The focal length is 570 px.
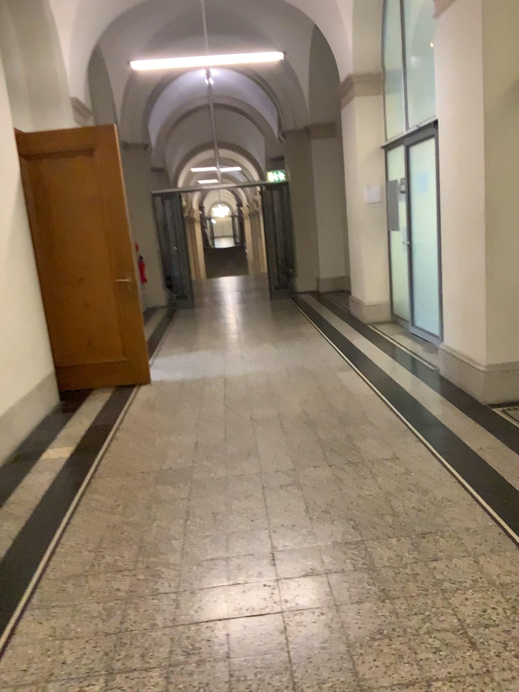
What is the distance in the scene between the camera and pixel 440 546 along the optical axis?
2.44 metres

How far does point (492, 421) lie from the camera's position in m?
3.72

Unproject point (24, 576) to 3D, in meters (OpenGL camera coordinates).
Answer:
(-1.02, -1.01, -2.49)

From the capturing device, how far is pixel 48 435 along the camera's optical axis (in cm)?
424

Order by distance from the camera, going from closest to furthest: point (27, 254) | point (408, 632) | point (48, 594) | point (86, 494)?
point (408, 632)
point (48, 594)
point (86, 494)
point (27, 254)

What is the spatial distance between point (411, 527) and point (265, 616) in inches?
33.3

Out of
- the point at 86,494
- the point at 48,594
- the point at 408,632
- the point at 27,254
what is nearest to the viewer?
the point at 408,632

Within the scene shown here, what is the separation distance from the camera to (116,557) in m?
2.58

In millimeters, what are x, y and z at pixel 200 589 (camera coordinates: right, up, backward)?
(-242, -981, -2297)

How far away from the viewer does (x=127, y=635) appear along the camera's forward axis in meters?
2.07

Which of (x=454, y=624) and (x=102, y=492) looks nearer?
(x=454, y=624)

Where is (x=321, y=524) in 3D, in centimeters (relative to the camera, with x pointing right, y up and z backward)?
(29, -84, -269)

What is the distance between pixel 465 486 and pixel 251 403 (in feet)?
6.64

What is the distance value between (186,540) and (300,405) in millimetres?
1934

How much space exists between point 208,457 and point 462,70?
3119 mm

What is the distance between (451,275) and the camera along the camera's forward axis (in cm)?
436

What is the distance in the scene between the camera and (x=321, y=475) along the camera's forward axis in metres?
3.19

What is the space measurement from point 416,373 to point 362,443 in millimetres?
1531

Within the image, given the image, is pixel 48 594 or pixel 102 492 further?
pixel 102 492

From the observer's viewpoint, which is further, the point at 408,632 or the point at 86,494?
the point at 86,494

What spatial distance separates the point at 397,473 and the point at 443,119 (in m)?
2.69

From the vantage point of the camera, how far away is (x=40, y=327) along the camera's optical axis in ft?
15.4

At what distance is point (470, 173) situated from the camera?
3.92 meters
